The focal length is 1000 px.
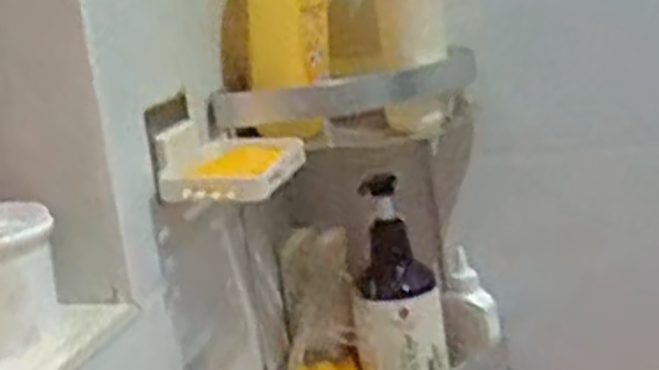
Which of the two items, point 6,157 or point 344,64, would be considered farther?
point 344,64

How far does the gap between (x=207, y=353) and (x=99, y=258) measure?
0.174 metres

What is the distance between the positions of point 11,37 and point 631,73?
2.999ft

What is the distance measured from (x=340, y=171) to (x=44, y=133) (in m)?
0.298

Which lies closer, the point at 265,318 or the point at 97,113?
the point at 97,113

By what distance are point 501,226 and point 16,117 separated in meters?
0.478

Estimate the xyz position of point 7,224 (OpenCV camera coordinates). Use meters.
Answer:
(-0.207, 0.026, 0.633)

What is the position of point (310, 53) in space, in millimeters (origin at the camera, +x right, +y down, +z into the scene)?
(-16, -114, 863)

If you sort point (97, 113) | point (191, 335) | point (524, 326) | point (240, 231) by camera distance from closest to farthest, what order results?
point (97, 113), point (191, 335), point (240, 231), point (524, 326)

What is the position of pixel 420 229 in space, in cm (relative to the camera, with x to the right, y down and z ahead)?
(8.6, 4.2, 96.6)

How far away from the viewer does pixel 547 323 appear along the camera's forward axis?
1.004m

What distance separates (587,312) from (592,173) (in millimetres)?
138

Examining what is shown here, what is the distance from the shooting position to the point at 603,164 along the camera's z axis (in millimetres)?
981

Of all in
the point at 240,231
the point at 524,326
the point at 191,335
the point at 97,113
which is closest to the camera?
the point at 97,113

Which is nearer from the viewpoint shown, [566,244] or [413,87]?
[413,87]

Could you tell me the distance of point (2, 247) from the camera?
612 mm

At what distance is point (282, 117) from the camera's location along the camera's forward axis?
847 millimetres

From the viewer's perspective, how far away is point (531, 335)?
3.306 ft

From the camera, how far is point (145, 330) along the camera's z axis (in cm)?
73.2

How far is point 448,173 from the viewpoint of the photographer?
0.944 metres

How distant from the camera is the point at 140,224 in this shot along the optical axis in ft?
2.370

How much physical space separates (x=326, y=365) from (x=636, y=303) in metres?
0.307

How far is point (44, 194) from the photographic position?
2.370ft
